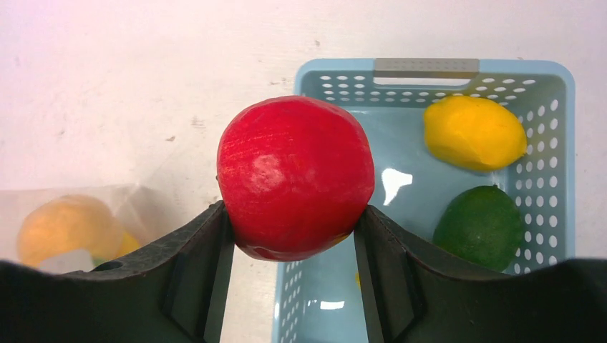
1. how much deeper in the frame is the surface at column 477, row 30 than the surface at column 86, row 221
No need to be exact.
Approx. 6 centimetres
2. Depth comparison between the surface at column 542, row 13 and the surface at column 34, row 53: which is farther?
The surface at column 34, row 53
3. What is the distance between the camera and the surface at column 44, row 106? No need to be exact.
Approx. 41 centimetres
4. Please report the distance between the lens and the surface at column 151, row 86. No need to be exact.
Approx. 39 centimetres
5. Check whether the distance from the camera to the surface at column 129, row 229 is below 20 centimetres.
Nope
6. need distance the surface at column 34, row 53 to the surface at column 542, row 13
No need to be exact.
Approx. 63 centimetres
